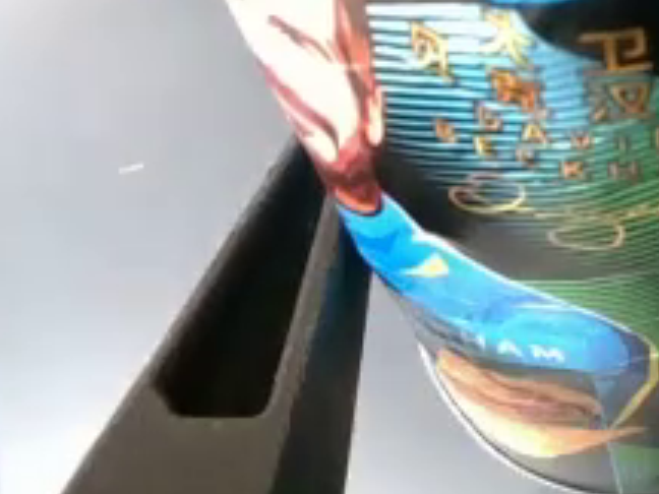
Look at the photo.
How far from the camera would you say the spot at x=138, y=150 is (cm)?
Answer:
The camera is 27.1 centimetres from the spot at x=138, y=150.
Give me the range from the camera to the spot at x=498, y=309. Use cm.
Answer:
Roughly 9.8 centimetres.
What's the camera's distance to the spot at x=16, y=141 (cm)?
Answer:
I'd estimate 28.8 centimetres.
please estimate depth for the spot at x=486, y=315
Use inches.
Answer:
Maybe 4.0 inches.
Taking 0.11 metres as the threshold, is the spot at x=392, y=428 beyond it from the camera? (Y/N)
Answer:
Y
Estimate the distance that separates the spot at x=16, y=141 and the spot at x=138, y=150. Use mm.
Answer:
Somewhere around 38 millimetres.
